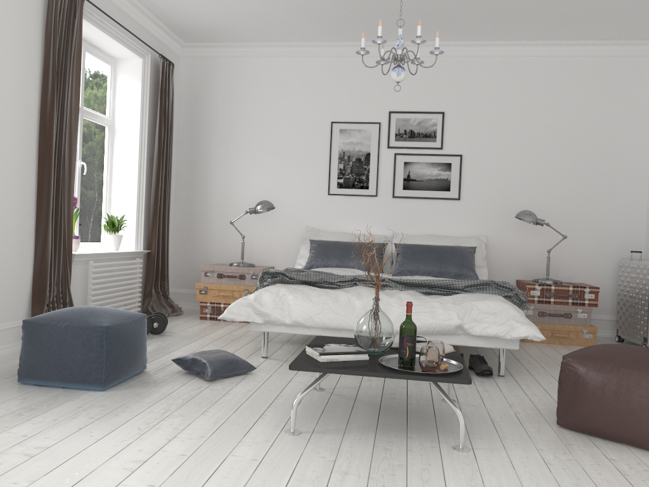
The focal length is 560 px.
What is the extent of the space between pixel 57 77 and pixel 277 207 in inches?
107

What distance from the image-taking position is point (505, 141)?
5959mm

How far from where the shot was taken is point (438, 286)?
4.23m

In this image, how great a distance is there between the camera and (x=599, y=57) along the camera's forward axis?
5.82m

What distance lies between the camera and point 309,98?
20.6ft

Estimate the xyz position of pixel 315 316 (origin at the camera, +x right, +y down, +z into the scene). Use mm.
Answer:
(-59, 500, 3871)

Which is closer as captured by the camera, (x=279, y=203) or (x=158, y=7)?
(x=158, y=7)

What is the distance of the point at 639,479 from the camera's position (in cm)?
224

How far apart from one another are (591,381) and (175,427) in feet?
6.45

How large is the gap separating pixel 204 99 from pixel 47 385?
413 cm

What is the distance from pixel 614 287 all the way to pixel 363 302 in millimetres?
3333

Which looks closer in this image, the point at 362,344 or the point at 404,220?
the point at 362,344

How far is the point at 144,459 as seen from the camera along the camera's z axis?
2.21 meters

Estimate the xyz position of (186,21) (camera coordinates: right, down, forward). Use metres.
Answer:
(-1.41, -2.26, 5.73)

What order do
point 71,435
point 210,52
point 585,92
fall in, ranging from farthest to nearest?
point 210,52 → point 585,92 → point 71,435

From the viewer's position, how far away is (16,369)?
3.47m

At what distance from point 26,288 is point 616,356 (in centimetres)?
380

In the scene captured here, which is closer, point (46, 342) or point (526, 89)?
point (46, 342)

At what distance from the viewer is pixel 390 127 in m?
6.13

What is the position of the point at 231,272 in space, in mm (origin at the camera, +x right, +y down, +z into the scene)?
(-937, 291, 5670)

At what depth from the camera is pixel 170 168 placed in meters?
6.12

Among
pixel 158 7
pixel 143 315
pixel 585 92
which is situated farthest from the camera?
pixel 585 92

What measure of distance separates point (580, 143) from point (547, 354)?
2407mm
